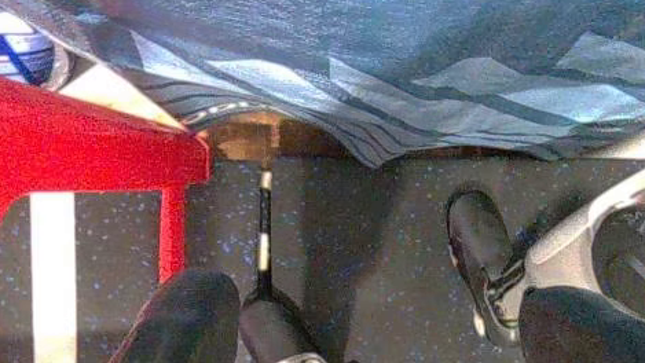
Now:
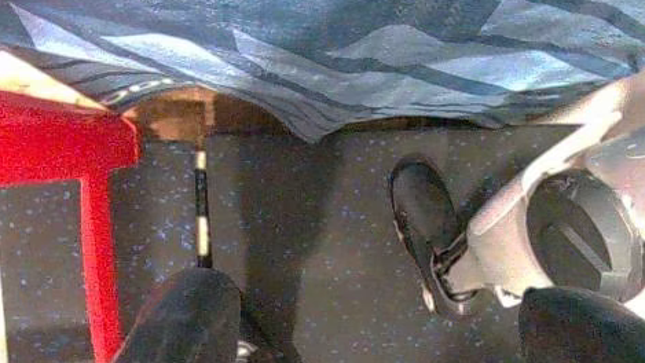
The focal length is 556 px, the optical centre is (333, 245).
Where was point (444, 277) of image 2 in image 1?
[497, 303]
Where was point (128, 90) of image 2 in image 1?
[207, 111]
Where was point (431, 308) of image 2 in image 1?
[481, 333]
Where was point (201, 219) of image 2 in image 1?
[263, 235]
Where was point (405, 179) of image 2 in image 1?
[461, 206]
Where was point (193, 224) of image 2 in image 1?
[255, 240]
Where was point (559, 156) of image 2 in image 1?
[625, 191]
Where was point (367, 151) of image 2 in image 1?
[425, 178]
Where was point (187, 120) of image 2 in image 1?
[254, 142]
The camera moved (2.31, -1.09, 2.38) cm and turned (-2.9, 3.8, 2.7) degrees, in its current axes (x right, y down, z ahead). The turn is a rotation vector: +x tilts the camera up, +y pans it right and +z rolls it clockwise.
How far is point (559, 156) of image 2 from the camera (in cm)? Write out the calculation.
Match in image 1: (625, 191)
Lens distortion: small
Without the rotation = (625, 191) rotated by (2.9, -3.8, -2.7) degrees = (578, 152)
Disparity in x = 578 - 559 = 19 px
Pixels from centre = 578 - 333 = 245 px
Depth = (focal length * move right - pixels from centre * move ahead) / disparity = (556 * 2.31 - 245 * 2.38) / 19 = (1284.36 - 583.1) / 19 = 701.26 / 19 = 36.9 cm
